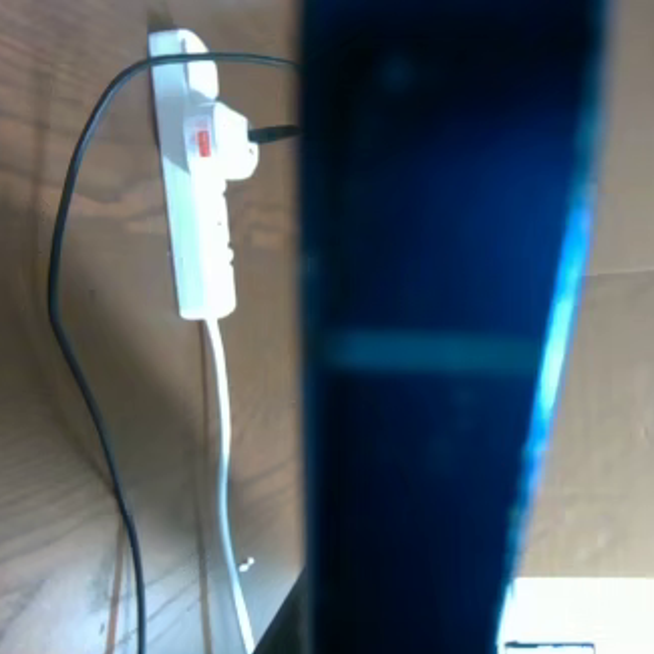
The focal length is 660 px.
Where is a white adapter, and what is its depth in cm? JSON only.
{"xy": [208, 151], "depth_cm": 46.1}
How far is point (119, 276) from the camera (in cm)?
41.5
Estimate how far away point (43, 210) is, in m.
0.346
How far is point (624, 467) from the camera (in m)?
0.865
